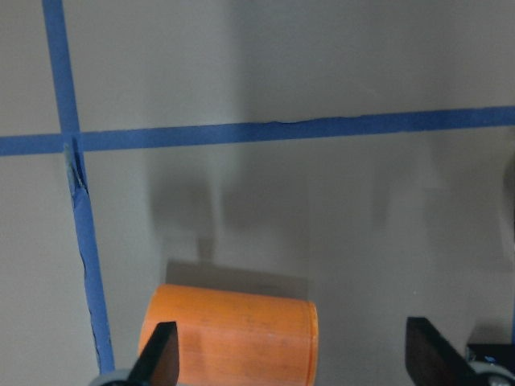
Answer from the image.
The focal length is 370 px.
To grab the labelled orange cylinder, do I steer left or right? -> Relative to the end effector, the labelled orange cylinder falls on the left.
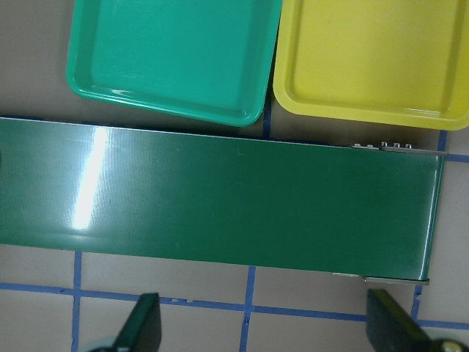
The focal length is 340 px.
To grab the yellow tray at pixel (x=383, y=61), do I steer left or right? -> Relative to the end effector, the yellow tray falls on the right.
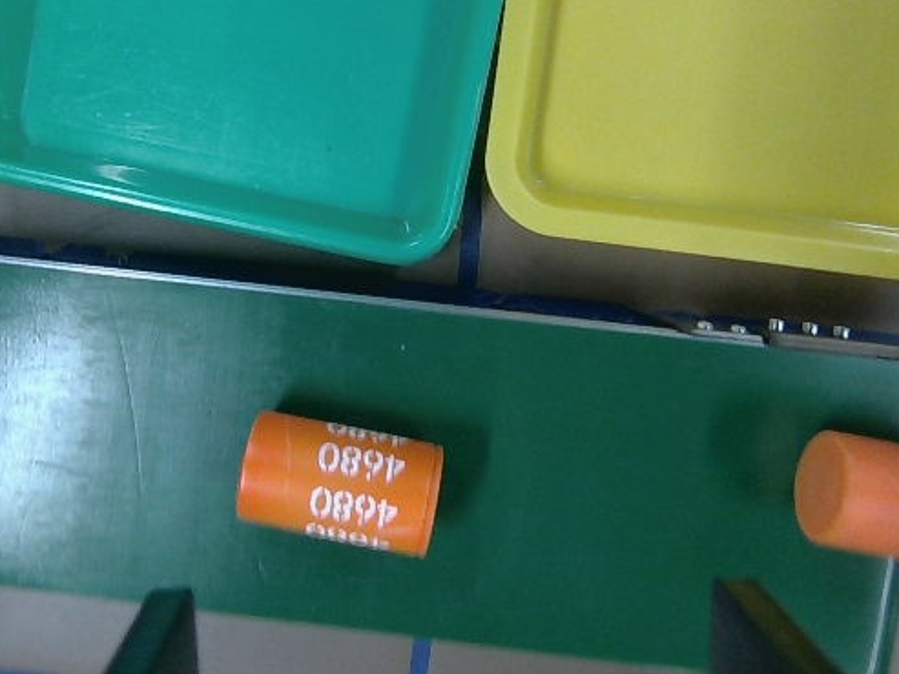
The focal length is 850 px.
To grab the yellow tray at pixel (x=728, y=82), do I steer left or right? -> Relative to the end effector, the yellow tray falls on the right.
